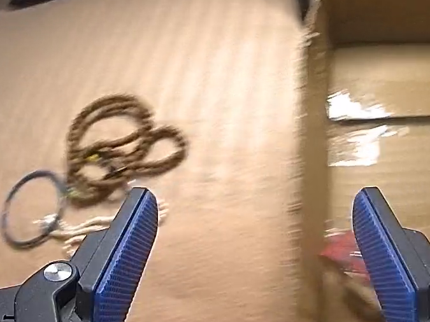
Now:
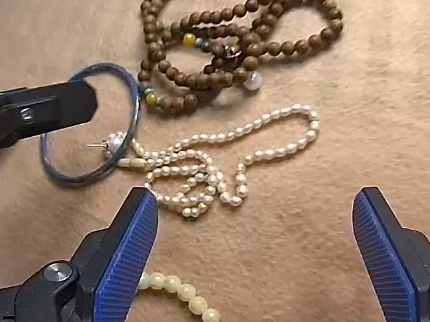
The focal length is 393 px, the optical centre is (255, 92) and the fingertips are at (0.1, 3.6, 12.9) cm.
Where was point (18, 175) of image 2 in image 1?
out of view
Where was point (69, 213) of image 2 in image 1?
[19, 264]
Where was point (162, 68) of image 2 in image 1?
[79, 175]
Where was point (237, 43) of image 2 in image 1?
[123, 161]
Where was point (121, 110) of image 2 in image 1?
[53, 201]
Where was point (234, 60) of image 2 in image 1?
[121, 171]
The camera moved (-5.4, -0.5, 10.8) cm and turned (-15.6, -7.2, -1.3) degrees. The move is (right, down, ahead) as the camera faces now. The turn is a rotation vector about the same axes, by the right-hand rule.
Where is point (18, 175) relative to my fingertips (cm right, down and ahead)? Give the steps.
In image 1: out of view, so can't triangulate
Depth by eye ≈ 19.5 cm
Right of the camera ≈ -13.8 cm
Down from the camera ≈ 4.8 cm
Offset = (right, down, depth) - fingertips = (-13.8, 4.8, 19.5) - (0.1, 3.6, 12.9) = (-13.9, 1.2, 6.6) cm
Between the fingers? no
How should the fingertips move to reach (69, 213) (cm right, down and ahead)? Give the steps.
In image 1: (19, 264)
Lens distortion: too large to triangulate
Depth by eye ≈ 17.6 cm
Right of the camera ≈ -9.4 cm
Down from the camera ≈ 6.1 cm
Offset = (right, down, depth) - fingertips = (-9.4, 6.1, 17.6) - (0.1, 3.6, 12.9) = (-9.5, 2.5, 4.7) cm
Between the fingers? no
